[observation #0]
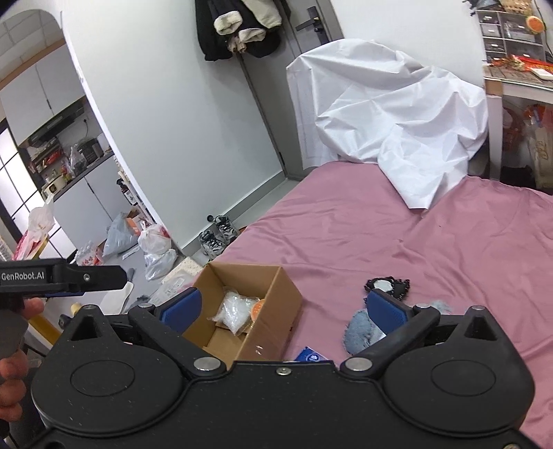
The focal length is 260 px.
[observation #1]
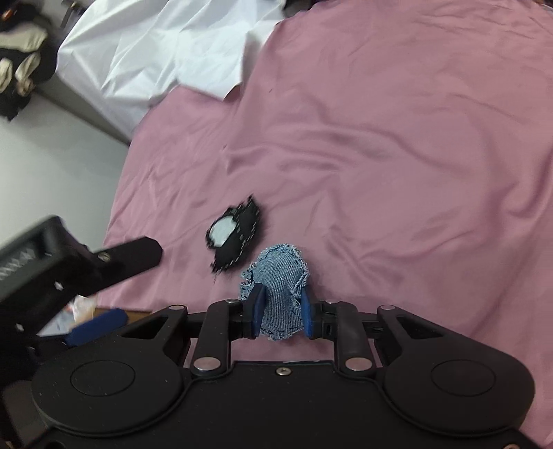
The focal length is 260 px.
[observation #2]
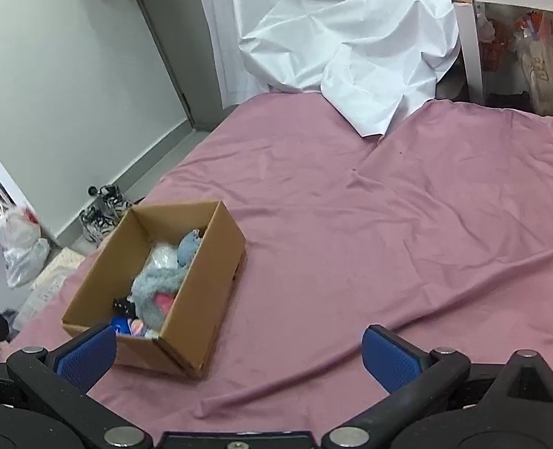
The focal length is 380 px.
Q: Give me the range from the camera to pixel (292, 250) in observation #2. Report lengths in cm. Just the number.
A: 49
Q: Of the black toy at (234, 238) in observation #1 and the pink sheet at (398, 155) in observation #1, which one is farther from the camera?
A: black toy
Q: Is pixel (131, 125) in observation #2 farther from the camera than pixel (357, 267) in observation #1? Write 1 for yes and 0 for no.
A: 1
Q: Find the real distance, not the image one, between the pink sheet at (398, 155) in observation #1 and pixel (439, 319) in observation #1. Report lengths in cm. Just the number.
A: 11
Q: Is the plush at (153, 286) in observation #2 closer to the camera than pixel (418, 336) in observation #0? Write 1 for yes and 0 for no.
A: 0
